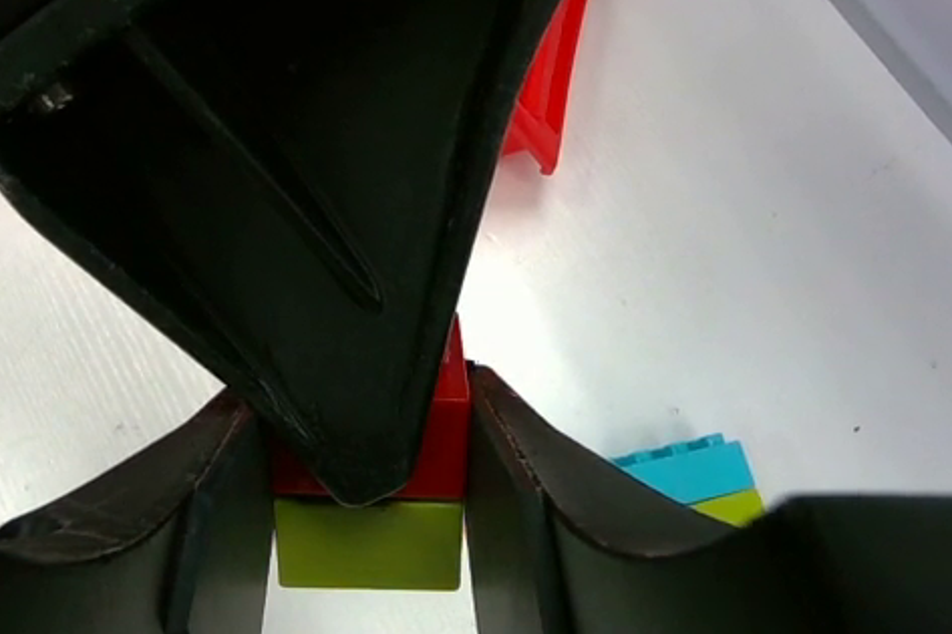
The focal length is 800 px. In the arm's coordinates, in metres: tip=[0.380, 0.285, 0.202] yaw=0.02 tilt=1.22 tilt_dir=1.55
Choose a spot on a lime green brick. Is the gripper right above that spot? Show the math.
Lime green brick: at (399, 544)
Spot straight below the gripper: (367, 379)
Gap right in the image ≈ 0.005 m
Gap up in the image ≈ -0.029 m
Image right, in the arm's axes = (cos(yaw), sin(yaw)) = (cos(0.02), sin(0.02)) = (1.000, 0.020)
Image up, in the arm's axes = (-sin(yaw), cos(yaw)) = (-0.020, 1.000)
Move = gap right × image right + gap up × image up = 0.005 × (1.000, 0.020) + (-0.029) × (-0.020, 1.000) = (0.006, -0.029) m
Goal = tip + move = (0.380, 0.285) + (0.006, -0.029) = (0.386, 0.256) m
Length of the move = √(0.006² + (-0.029)²) = 0.030 m
Lined up (within 0.02 m)? 0.030 ≥ 0.02, so no
